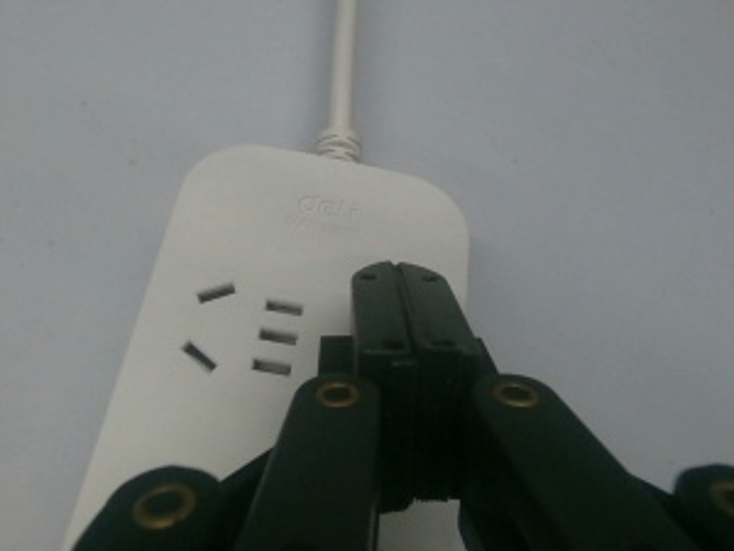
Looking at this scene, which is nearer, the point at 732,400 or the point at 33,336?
the point at 33,336

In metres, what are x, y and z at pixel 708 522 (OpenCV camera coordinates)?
(0.033, 0.024, 0.054)

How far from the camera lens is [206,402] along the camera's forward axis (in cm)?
10.3

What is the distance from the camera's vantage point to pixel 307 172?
0.131 meters

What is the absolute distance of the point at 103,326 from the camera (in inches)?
5.20

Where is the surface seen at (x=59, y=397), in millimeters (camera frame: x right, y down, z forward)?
(-74, 29, 123)

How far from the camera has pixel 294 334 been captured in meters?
0.112

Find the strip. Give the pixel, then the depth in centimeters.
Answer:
(307, 226), 12.4 centimeters

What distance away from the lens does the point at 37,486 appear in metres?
0.115

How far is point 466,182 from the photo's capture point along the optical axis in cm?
17.4

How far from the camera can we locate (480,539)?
0.232ft

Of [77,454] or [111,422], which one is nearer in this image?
[111,422]

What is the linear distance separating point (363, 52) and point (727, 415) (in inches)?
6.35

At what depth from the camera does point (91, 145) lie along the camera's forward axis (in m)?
0.153

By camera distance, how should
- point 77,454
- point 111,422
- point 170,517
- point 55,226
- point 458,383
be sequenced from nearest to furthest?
1. point 170,517
2. point 458,383
3. point 111,422
4. point 77,454
5. point 55,226

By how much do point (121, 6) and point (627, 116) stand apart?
0.608ft

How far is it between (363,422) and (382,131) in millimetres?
129

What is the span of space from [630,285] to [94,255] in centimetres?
15.8
